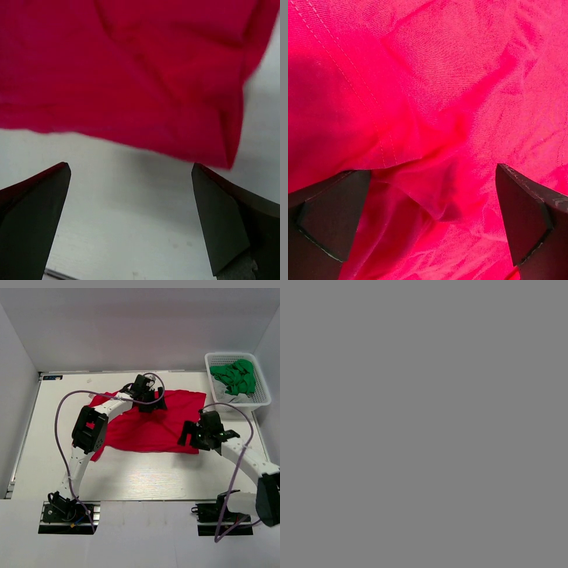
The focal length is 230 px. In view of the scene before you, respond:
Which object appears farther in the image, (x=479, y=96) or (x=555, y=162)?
(x=555, y=162)

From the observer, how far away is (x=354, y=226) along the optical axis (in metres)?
0.128

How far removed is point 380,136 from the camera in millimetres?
136

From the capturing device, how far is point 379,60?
12.7 cm

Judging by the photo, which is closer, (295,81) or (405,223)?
(295,81)

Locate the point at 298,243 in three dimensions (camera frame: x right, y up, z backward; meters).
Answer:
(-0.044, -0.036, -0.080)

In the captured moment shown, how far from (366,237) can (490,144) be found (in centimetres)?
11.9

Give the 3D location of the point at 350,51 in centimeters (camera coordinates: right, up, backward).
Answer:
(-4.0, 4.5, -11.8)

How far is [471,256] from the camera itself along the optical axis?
217 mm

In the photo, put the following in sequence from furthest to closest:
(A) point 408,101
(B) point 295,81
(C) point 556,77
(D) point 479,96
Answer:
(C) point 556,77 > (D) point 479,96 > (A) point 408,101 > (B) point 295,81

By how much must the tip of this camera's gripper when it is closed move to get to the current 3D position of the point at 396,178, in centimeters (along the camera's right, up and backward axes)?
(-2.3, -0.7, -0.3)

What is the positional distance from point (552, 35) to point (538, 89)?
0.164 feet

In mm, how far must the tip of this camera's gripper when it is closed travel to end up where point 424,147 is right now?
16

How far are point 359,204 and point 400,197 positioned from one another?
1.38 inches

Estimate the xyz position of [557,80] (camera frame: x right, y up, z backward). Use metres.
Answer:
(0.131, 0.060, -0.225)

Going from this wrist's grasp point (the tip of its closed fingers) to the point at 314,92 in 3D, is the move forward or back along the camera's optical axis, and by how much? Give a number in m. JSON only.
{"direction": "back", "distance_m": 0.032}

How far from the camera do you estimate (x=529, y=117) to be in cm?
21.4

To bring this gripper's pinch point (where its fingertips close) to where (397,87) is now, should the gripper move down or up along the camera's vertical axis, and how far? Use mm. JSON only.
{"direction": "up", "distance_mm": 49}

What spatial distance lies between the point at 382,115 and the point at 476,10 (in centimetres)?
10.3

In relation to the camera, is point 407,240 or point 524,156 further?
point 524,156

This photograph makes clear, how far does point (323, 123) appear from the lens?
0.404 feet

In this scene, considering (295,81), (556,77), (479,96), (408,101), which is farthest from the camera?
(556,77)

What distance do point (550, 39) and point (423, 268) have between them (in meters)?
0.232

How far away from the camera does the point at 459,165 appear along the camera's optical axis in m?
0.182

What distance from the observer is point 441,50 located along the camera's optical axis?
152 millimetres

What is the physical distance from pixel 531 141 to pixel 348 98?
0.589 feet

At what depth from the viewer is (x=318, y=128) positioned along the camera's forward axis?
0.403 ft
